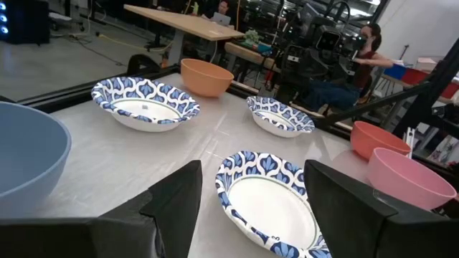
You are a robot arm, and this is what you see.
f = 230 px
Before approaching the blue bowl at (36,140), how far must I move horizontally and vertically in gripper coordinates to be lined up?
217 mm to the left, 37 mm down
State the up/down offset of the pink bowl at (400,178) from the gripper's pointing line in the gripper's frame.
161 mm down
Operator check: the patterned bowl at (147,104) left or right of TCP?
left
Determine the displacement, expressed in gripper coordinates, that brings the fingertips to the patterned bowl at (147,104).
194 mm to the left, 61 mm down, 393 mm forward
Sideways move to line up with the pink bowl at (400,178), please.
286 mm to the right
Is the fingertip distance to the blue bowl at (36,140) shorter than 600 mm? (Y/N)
Y
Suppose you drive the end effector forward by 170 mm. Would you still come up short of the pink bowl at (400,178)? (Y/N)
Y
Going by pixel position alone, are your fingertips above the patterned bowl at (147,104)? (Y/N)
N
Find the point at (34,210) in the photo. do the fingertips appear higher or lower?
higher
